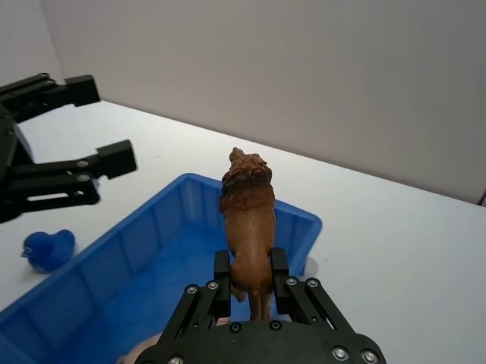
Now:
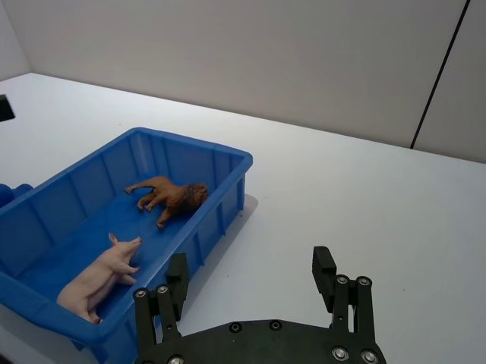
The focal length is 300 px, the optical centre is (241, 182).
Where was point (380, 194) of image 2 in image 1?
[457, 265]
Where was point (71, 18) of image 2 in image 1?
[117, 41]
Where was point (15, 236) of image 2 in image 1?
[60, 306]
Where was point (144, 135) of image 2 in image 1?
[196, 183]
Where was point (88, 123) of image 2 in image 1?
hidden
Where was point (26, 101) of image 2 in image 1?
[66, 123]
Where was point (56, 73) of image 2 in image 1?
hidden
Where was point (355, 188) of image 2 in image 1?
[425, 254]
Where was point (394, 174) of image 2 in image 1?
[469, 238]
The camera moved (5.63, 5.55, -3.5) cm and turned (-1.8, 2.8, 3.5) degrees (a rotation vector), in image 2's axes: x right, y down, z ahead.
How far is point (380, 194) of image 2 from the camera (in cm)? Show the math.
Same point in image 1: (457, 265)
Lens distortion: small
Without the rotation = (457, 265) rotated by (1.8, -2.8, -3.5) degrees = (438, 240)
Parallax in x = 438 - 380 = 58 px
Pixels from centre = 438 - 241 = 197 px
Depth = (focal length · move right - pixels from centre · move ahead) / parallax = (300 · 5.63 - 197 · (-3.5)) / 58 = (1689 - (-689.5)) / 58 = 2378.5 / 58 = 41.0 cm
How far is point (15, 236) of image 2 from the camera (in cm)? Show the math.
Same point in image 1: (60, 306)
Lens distortion: small
Without the rotation = (60, 306) rotated by (1.8, -2.8, -3.5) degrees = (50, 310)
Parallax in y = 310 - 236 = 74 px
Pixels from centre = 310 - 182 = 128 px
Depth = (focal length · move down - pixels from centre · move ahead) / parallax = (300 · 5.55 - 128 · (-3.5)) / 74 = (1665 - (-448)) / 74 = 2113 / 74 = 28.6 cm
